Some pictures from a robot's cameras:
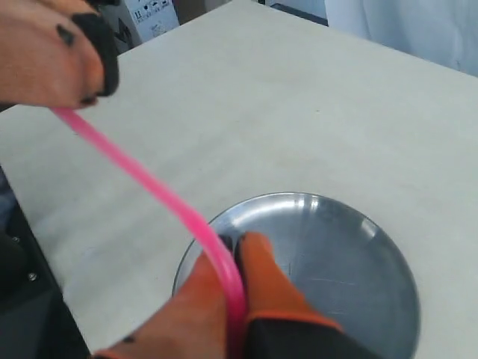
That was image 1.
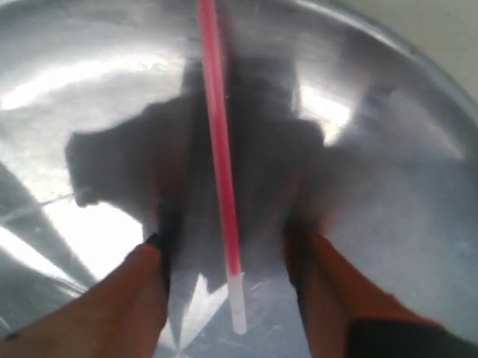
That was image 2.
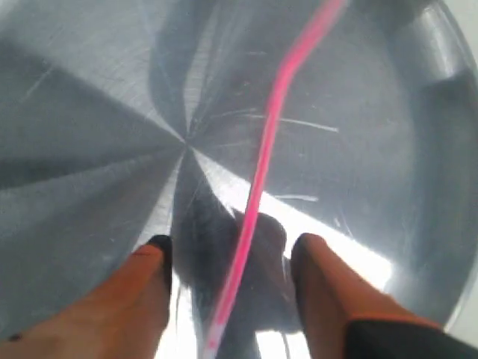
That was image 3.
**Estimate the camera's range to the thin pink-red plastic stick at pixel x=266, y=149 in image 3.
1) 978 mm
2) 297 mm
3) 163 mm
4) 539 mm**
3) 163 mm

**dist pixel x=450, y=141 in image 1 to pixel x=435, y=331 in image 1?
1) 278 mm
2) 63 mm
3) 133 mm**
1) 278 mm

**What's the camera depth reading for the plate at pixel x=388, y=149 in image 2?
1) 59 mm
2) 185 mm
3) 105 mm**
3) 105 mm

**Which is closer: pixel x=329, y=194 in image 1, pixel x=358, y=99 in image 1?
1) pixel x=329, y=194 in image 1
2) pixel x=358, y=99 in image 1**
1) pixel x=329, y=194 in image 1

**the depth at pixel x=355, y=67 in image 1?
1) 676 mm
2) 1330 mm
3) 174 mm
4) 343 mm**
1) 676 mm

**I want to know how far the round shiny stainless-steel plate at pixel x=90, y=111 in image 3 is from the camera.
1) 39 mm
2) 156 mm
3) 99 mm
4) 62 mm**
2) 156 mm

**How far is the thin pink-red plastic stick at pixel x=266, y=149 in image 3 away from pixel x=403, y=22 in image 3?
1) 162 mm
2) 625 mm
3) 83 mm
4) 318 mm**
3) 83 mm

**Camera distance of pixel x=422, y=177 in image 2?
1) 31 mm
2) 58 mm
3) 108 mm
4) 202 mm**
3) 108 mm

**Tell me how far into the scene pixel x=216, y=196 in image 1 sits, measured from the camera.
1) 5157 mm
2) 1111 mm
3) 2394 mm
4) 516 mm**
4) 516 mm

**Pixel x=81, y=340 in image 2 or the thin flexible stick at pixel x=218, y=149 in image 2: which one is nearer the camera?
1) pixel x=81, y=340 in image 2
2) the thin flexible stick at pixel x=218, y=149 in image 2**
1) pixel x=81, y=340 in image 2

